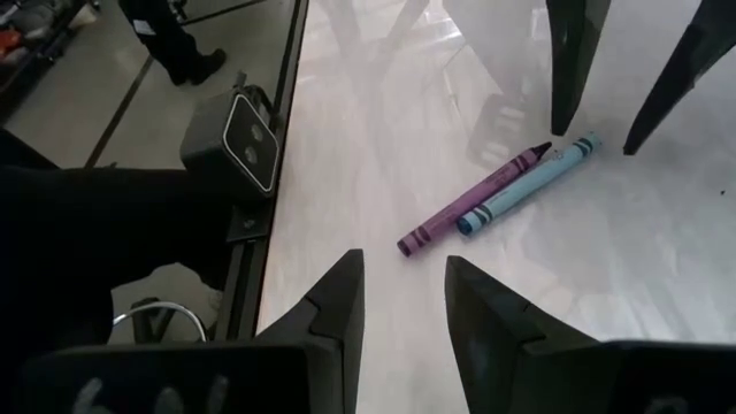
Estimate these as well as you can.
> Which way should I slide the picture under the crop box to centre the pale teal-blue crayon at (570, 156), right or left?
left
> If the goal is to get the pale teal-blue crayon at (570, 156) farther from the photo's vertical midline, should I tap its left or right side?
left
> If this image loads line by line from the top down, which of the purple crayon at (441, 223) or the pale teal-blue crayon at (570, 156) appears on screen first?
the pale teal-blue crayon
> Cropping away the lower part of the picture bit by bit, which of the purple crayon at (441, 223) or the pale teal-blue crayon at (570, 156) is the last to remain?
the pale teal-blue crayon
